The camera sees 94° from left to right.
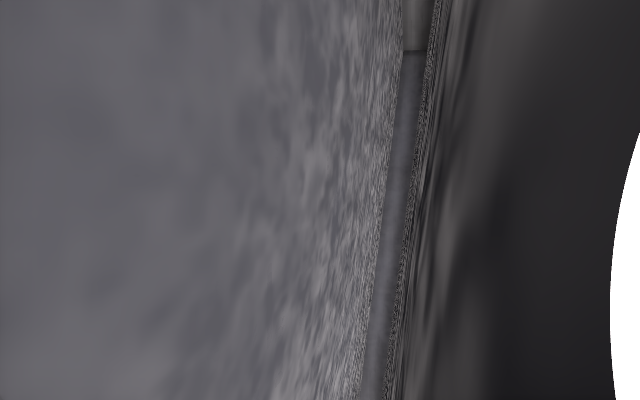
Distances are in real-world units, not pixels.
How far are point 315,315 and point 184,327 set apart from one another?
262mm

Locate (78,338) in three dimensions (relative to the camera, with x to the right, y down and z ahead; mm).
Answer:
(-74, 43, 91)

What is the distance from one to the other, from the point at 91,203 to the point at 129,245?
0.021 metres

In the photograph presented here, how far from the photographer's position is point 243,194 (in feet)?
0.569

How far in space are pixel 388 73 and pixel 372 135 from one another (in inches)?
10.77

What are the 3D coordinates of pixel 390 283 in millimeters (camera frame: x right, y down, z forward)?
(323, 383, 1364)

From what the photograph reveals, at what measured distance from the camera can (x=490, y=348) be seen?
0.029 m

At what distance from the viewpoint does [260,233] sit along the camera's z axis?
0.201m

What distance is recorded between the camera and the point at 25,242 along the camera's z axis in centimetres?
7.5

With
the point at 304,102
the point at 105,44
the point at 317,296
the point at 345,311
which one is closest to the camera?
the point at 105,44

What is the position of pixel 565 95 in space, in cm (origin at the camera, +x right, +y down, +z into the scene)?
(1.7, -0.7, 2.1)

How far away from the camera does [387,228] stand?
1.356m

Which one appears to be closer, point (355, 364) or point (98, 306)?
point (98, 306)

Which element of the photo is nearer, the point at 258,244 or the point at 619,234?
the point at 258,244

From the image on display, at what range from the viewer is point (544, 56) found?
0.025 metres

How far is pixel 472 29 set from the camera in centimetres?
6.8

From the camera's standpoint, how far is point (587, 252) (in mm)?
16

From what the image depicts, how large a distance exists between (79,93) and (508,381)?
11.0cm

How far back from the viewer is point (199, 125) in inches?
5.14

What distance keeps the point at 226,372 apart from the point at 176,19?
18.6 cm

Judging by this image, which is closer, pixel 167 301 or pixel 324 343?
pixel 167 301

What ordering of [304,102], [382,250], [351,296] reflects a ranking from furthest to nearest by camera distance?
[382,250] > [351,296] > [304,102]

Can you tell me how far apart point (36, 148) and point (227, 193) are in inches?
3.39
